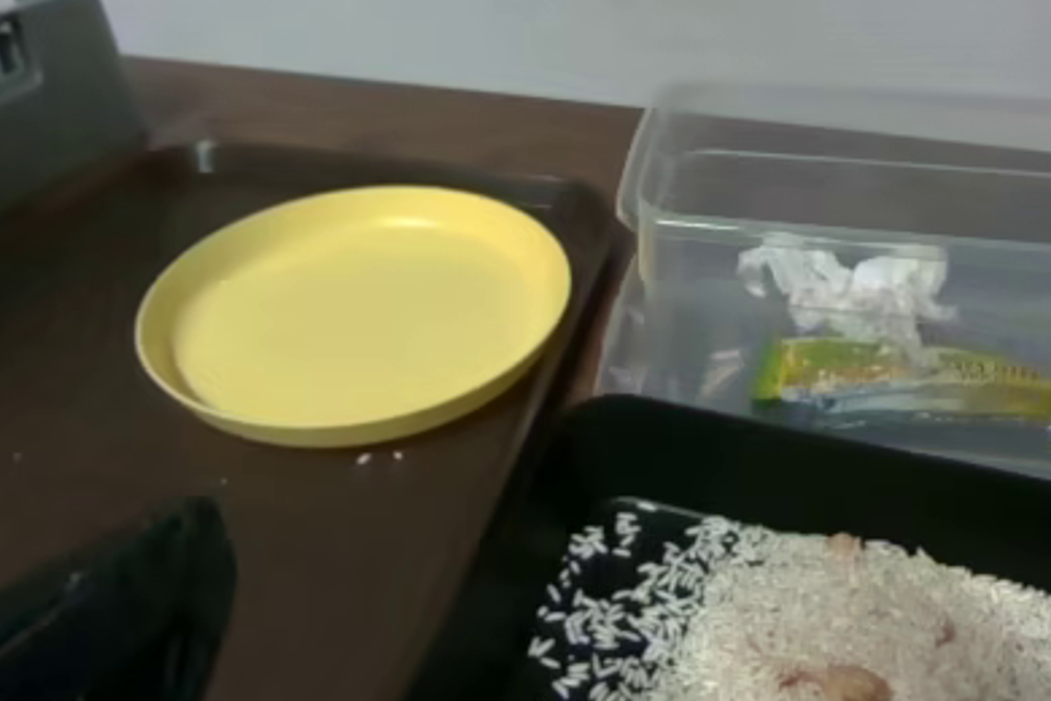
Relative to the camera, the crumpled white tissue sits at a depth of 15 inches.
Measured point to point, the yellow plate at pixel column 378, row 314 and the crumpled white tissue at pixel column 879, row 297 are 9 inches apart.
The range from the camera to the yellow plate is 16 inches.
